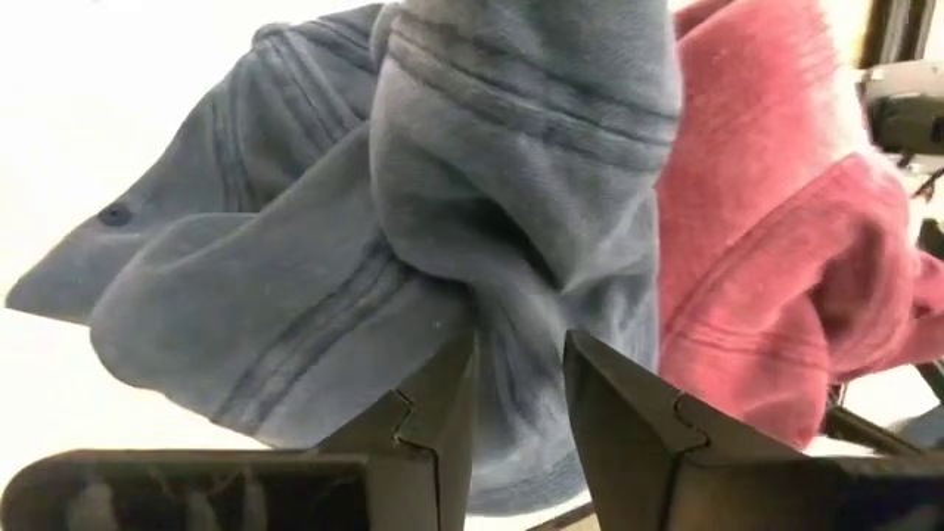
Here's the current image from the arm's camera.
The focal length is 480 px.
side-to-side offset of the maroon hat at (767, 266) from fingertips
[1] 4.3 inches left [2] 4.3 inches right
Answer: 2
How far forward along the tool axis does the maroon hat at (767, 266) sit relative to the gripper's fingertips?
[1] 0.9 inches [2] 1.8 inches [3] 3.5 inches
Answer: 3
